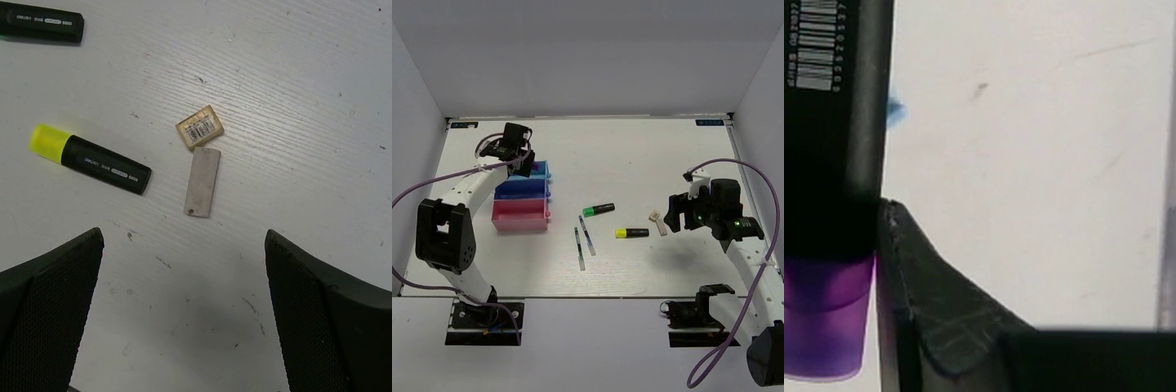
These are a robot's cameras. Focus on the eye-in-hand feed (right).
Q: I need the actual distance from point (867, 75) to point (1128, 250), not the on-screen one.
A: 51.6 centimetres.
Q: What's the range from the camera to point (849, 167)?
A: 12.5 centimetres.
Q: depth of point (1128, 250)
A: 61.2 centimetres.
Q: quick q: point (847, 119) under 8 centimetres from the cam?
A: No.
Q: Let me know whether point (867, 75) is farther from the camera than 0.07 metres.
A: Yes.
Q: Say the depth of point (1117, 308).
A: 66.4 centimetres.
